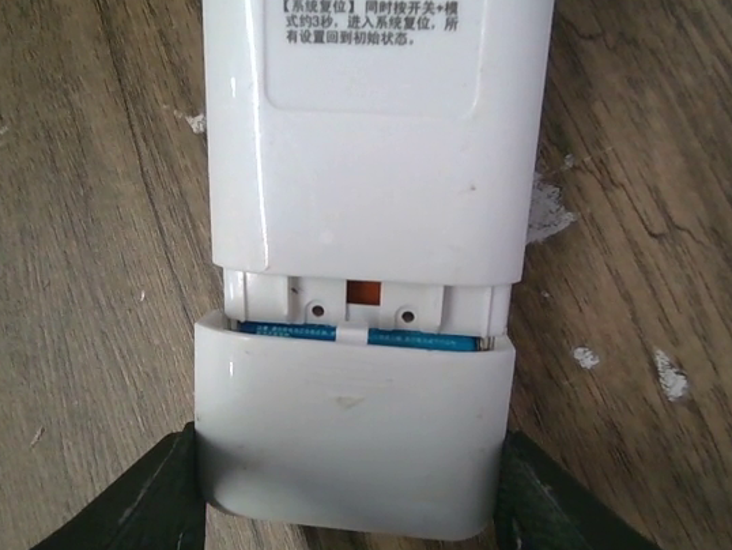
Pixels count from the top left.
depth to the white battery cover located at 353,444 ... 0.088 m
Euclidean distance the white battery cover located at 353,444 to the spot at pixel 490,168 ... 0.049 m
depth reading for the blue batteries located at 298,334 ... 0.090 m
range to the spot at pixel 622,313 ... 0.108 m
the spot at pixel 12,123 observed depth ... 0.132 m
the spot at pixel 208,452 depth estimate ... 0.091 m
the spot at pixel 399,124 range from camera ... 0.080 m
